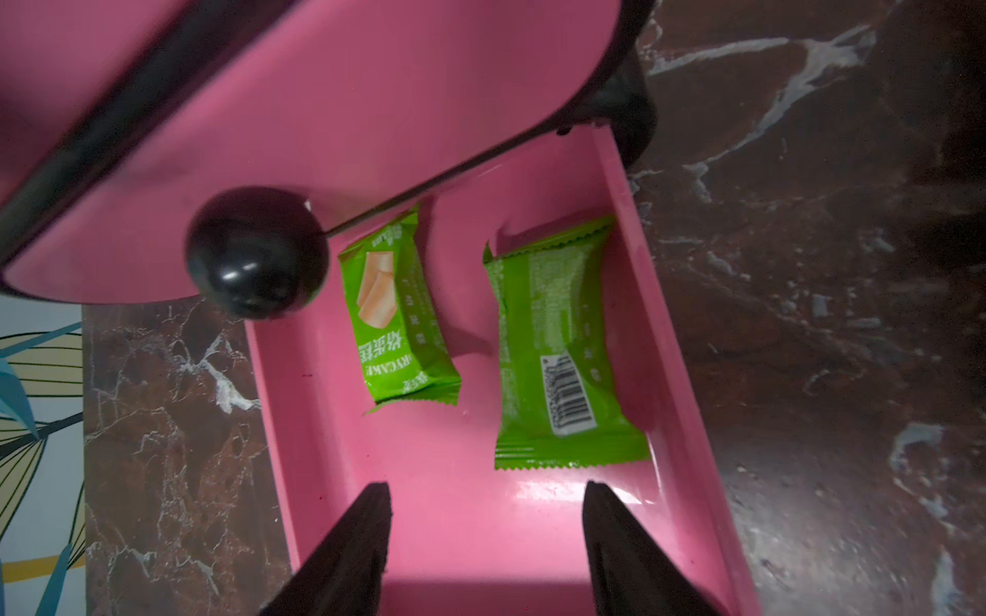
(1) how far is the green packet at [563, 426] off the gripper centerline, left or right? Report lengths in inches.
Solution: Right 1 inch
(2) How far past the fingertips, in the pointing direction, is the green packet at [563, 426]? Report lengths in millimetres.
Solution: 24 millimetres
